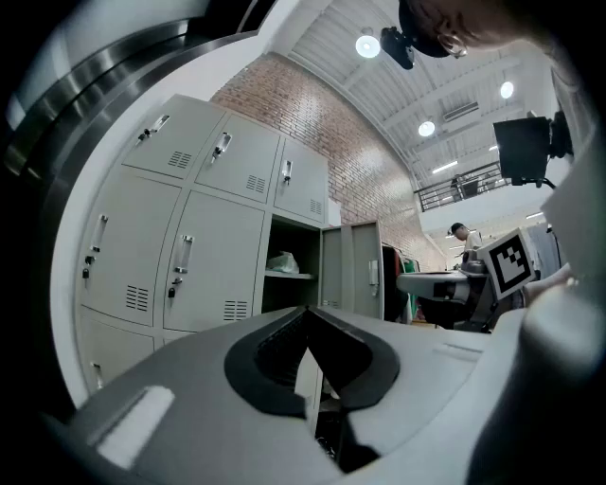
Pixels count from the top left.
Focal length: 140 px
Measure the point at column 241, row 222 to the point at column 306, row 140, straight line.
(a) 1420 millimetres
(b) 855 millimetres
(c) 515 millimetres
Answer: a
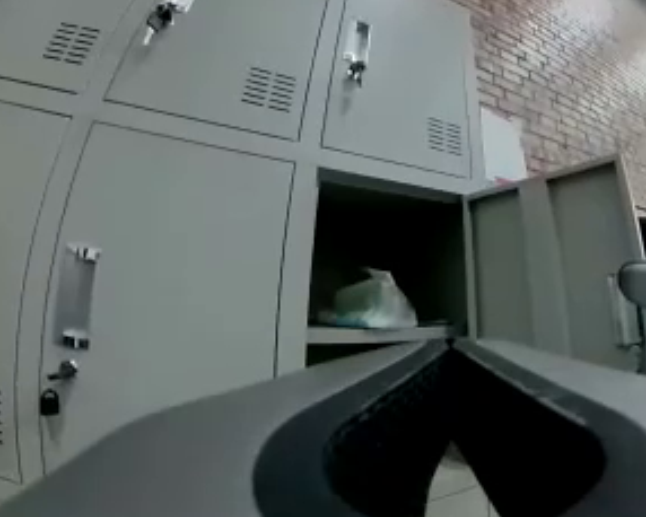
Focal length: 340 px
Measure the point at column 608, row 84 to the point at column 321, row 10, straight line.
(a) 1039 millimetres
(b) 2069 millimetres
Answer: b
